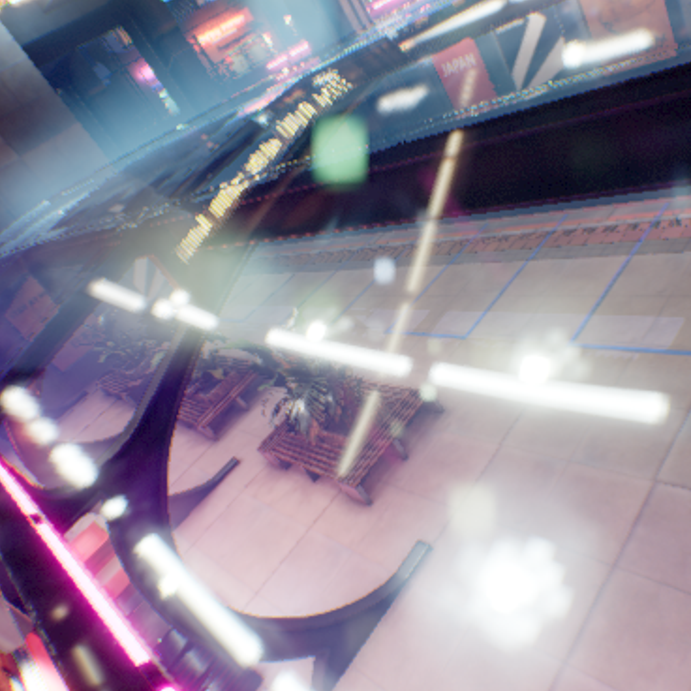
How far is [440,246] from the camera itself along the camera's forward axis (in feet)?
65.3

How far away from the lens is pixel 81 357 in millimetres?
27977

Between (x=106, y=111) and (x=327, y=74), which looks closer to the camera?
(x=327, y=74)

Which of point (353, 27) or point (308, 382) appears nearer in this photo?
point (308, 382)

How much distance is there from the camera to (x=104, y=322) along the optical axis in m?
25.0

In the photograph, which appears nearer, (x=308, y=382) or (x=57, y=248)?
(x=57, y=248)

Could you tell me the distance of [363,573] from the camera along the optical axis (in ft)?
34.8

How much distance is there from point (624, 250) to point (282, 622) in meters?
11.2

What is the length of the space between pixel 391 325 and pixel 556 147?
1437 centimetres

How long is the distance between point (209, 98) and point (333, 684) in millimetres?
32156

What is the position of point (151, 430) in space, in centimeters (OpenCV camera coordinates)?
(-223, 100, 737)

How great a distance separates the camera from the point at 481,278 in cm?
1661

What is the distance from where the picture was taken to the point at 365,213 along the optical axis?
14.6 feet

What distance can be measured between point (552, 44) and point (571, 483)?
17.6 m

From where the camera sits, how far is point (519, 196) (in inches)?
129

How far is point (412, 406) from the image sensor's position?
12.6 m

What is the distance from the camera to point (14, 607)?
5.14 metres

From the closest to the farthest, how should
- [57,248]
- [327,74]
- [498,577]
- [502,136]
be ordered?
[502,136], [327,74], [498,577], [57,248]

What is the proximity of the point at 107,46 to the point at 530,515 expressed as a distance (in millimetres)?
52543

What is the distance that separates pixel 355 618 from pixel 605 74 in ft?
64.6

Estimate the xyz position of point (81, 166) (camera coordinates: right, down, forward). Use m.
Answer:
(-11.60, -8.05, 28.27)

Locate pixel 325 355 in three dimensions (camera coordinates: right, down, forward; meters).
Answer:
(-0.34, 0.21, 12.54)

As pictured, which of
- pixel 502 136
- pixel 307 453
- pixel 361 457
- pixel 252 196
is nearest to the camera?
pixel 502 136
